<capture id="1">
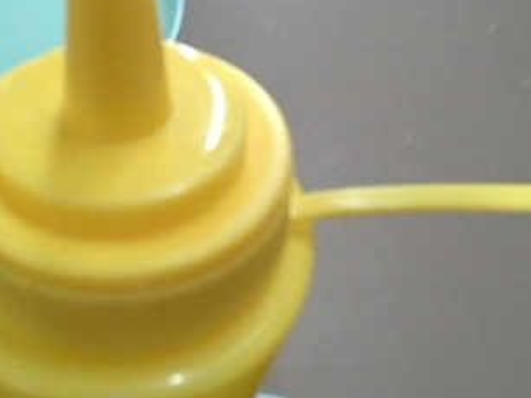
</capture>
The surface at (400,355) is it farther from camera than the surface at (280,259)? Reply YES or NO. YES
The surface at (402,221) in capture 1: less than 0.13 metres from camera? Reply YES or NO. NO
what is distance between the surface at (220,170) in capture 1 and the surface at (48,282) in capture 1 Roughly 0.021 metres
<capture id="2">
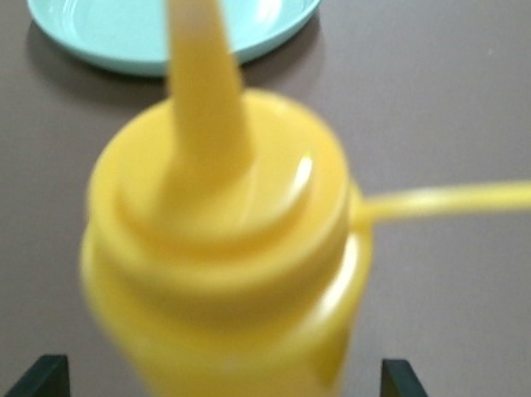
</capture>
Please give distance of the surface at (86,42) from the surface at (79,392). Roughly 0.214 metres
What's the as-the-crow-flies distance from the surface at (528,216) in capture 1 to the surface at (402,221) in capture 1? Roughly 0.052 metres
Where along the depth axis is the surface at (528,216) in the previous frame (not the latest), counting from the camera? Roughly 0.289 metres
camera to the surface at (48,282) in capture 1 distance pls Roughly 0.068 metres
